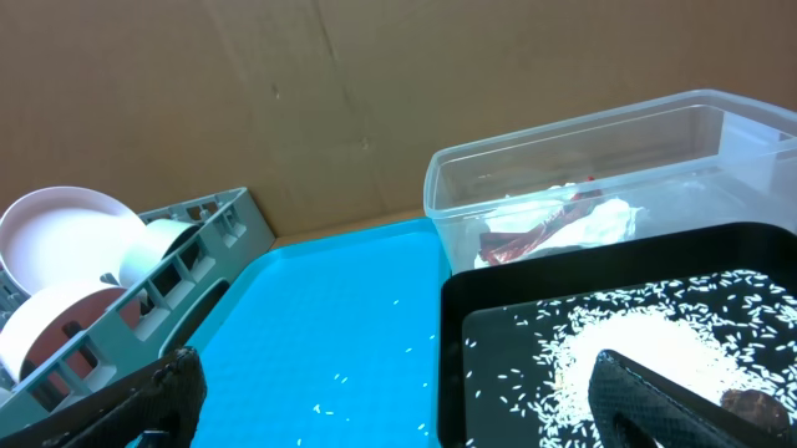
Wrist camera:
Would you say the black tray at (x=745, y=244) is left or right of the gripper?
right

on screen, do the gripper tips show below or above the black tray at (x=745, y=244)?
below

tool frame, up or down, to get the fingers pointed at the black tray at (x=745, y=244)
down

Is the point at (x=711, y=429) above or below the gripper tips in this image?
below

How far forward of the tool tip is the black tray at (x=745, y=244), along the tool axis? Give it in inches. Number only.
9

